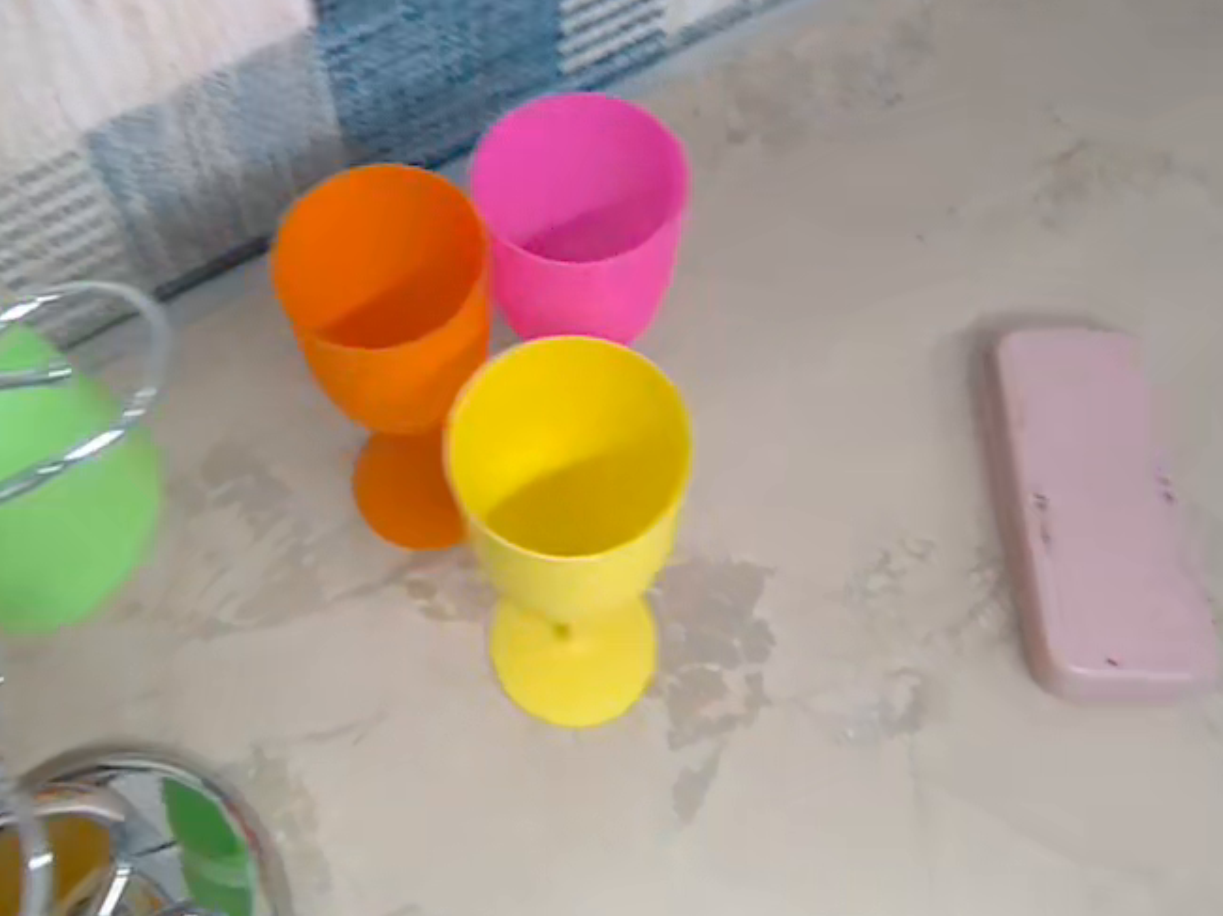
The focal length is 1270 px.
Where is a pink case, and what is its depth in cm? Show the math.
Position in the image: (1107, 589)
Edges: (1042, 328), (1134, 698)
Size in pixels = sqrt((1134 - 1042)**2 + (698 - 328)**2) = 381 px
True size ~ 16.6 cm
Depth = focal length * true size / size in pixels = 1270 * 16.6 / 381 = 55.3 cm
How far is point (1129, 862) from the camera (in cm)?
50.5
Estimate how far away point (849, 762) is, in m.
0.536
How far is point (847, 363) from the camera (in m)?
0.629
